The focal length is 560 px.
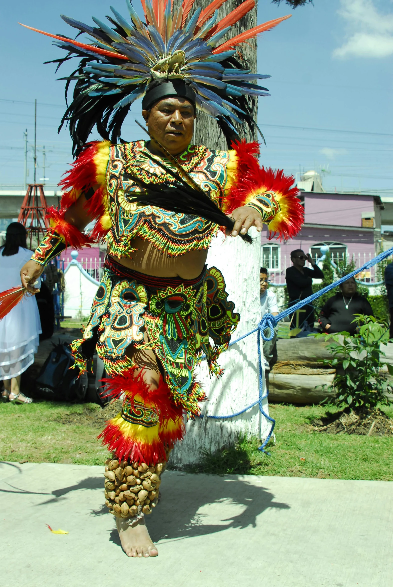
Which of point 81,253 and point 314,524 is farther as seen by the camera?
point 81,253

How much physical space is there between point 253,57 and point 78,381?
3905 mm

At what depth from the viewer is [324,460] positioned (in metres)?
4.09

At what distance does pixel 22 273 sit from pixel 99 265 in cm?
1809

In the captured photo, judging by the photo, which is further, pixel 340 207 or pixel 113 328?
pixel 340 207

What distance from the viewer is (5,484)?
3.51 m

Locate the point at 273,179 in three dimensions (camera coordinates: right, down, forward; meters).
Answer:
(0.40, -0.60, 2.92)

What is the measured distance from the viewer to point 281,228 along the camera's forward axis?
294 cm

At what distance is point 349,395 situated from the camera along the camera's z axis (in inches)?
197

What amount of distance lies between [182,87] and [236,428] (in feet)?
7.96

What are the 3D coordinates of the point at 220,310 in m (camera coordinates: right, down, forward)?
(0.14, 0.10, 3.29)

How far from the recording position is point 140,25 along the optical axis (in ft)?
9.64

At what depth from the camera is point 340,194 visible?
34.8m

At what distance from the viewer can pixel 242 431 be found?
4.12 metres

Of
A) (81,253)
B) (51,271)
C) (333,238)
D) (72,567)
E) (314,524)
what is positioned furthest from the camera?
(333,238)

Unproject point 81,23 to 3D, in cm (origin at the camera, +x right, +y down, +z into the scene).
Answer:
(-61, -144, 297)

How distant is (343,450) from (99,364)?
2.91 meters

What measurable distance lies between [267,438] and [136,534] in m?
1.83

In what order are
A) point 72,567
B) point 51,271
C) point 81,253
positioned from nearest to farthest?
point 72,567, point 51,271, point 81,253

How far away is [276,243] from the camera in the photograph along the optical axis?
3130cm

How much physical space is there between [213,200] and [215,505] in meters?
1.72

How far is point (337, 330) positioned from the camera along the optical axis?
7070 millimetres

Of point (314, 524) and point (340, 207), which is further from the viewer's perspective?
point (340, 207)
